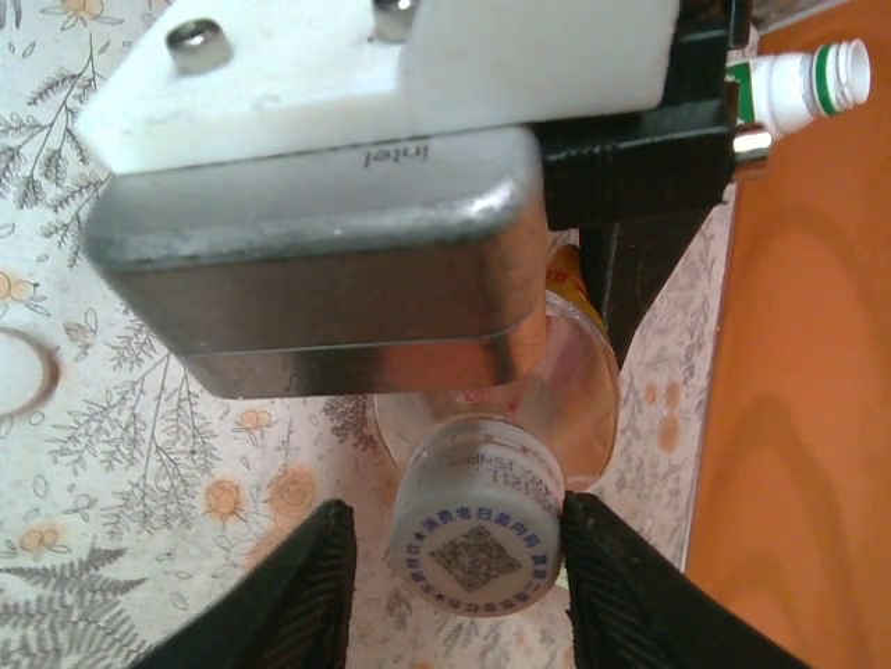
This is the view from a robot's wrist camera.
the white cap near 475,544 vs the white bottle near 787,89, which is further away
the white bottle

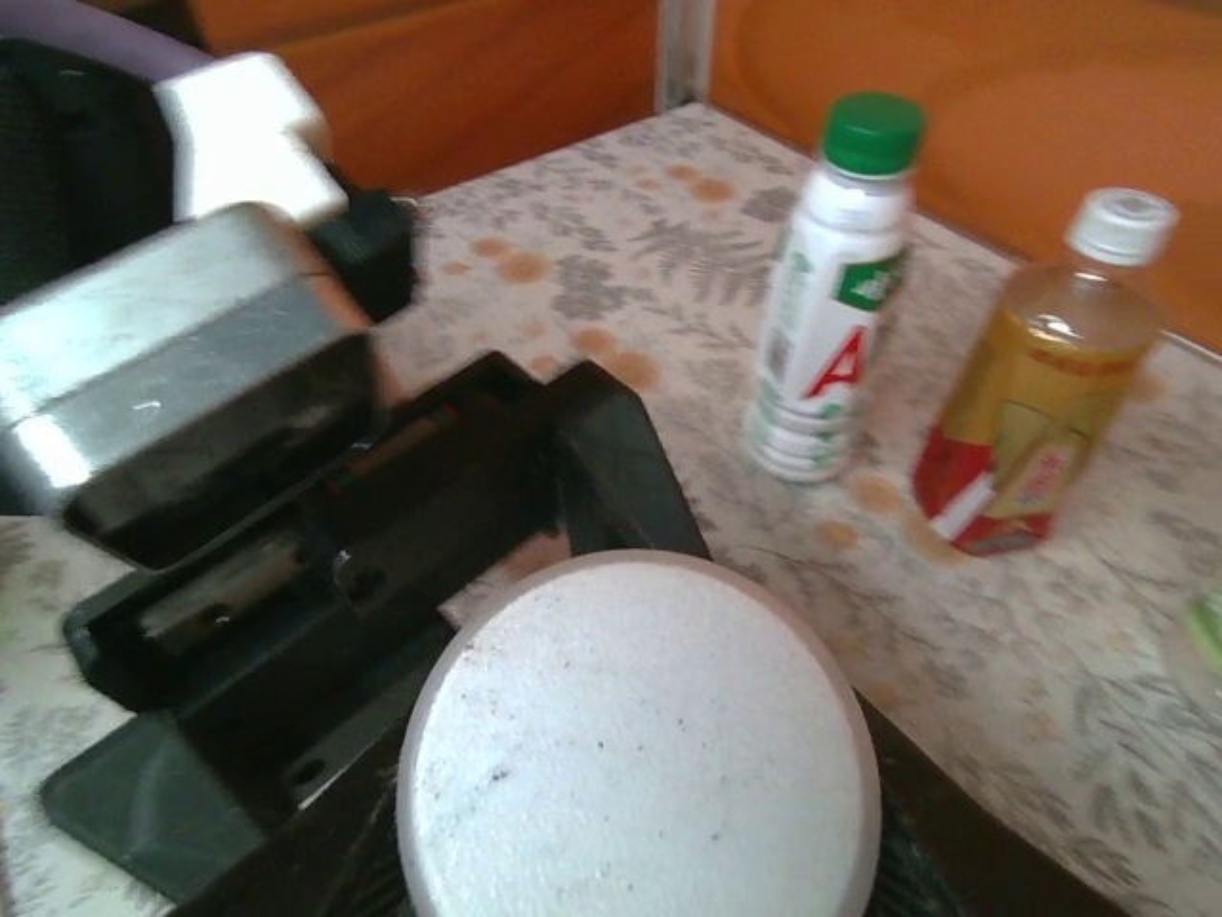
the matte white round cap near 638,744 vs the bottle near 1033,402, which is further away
the bottle

